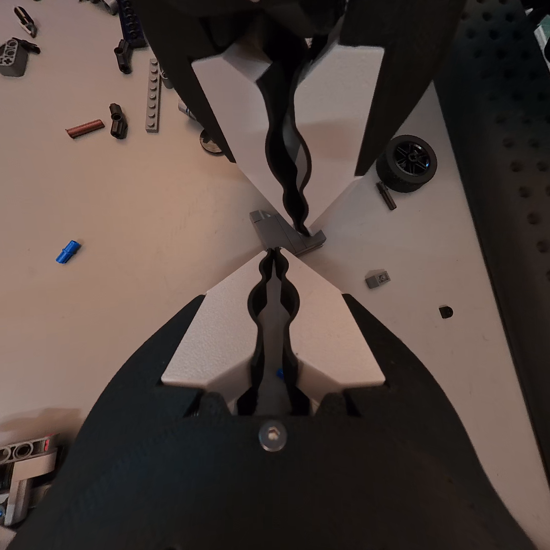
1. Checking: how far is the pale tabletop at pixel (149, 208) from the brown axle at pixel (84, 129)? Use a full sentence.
The Euclidean distance from the pale tabletop at pixel (149, 208) to the brown axle at pixel (84, 129) measures 2.9 inches.
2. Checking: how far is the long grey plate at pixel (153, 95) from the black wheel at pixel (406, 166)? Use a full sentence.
The Euclidean distance from the long grey plate at pixel (153, 95) to the black wheel at pixel (406, 166) measures 7.8 inches.
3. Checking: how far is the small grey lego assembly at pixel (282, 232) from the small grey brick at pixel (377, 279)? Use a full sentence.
The Euclidean distance from the small grey lego assembly at pixel (282, 232) to the small grey brick at pixel (377, 279) measures 2.9 inches.
